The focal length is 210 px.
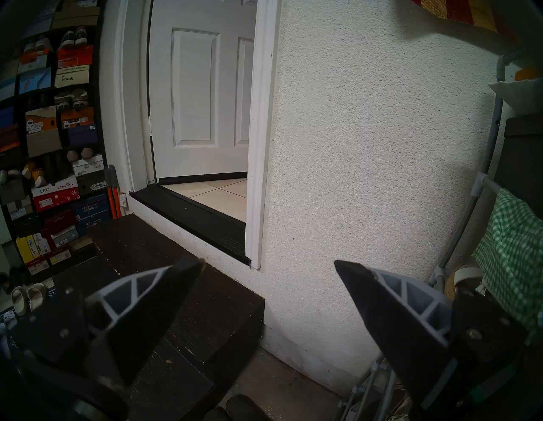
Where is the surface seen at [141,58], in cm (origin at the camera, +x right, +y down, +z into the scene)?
(-61.9, -72.4, 83.9)

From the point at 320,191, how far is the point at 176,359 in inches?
28.04

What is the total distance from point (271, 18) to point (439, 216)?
509 mm

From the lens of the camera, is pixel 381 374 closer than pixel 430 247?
No

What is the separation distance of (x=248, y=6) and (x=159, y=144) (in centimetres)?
91.0

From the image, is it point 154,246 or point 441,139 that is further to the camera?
point 154,246

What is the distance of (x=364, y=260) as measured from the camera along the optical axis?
44.5 centimetres

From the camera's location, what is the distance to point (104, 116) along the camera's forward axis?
1.005m

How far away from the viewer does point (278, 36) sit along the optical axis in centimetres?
39.1

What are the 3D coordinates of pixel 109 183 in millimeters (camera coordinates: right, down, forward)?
(-996, -159, 1171)

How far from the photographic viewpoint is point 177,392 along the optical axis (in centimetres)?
52.1

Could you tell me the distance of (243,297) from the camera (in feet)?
2.259

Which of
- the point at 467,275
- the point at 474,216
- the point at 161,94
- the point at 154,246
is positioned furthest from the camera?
the point at 161,94

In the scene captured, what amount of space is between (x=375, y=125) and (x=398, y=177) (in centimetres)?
10.3

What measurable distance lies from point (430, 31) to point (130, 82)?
1148mm

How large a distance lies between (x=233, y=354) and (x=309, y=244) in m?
0.442

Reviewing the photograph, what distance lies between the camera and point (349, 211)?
431 millimetres

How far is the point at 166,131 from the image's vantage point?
40.84 inches

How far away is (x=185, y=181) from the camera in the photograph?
1.197m

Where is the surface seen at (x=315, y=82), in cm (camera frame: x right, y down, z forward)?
(9.1, -25.0, 38.6)

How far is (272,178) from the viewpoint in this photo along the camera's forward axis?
517 mm

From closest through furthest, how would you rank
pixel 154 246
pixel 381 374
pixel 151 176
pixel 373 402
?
pixel 373 402 → pixel 381 374 → pixel 154 246 → pixel 151 176

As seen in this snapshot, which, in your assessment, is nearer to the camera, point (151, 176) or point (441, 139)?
point (441, 139)
